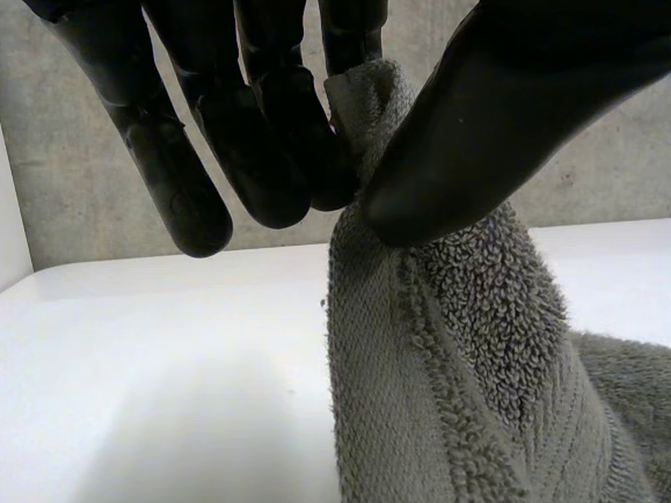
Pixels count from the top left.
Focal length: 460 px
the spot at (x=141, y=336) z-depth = 15 inches
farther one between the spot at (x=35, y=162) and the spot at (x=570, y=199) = The spot at (x=570, y=199)
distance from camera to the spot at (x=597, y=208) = 28 inches
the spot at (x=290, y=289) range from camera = 19 inches
